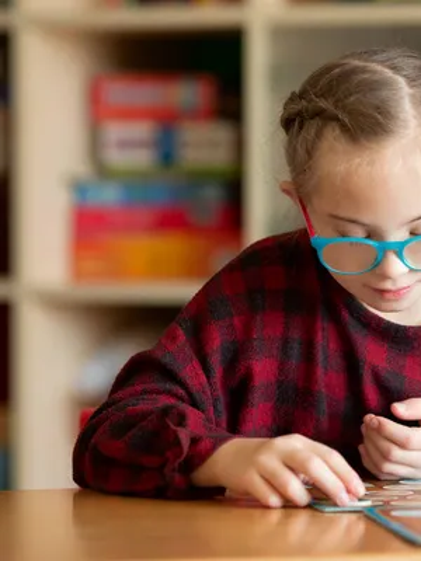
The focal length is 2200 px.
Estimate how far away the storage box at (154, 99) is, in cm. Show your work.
Edges: (90, 96), (218, 96)
True span ≈ 17.2 cm
Apparent span = 218 − 90 = 128 px
Distance from the camera = focal length × true span ÷ apparent span = 2200 × 17.2 ÷ 128 = 295.6 cm
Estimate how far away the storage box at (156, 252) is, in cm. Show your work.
Edges: (72, 254), (235, 254)
True span ≈ 22.0 cm
Apparent span = 235 − 72 = 163 px
Distance from the camera = focal length × true span ÷ apparent span = 2200 × 22.0 ÷ 163 = 296.9 cm
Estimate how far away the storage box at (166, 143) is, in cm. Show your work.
Edges: (93, 146), (239, 146)
True span ≈ 19.5 cm
Apparent span = 239 − 93 = 146 px
Distance from the camera = focal length × true span ÷ apparent span = 2200 × 19.5 ÷ 146 = 293.8 cm
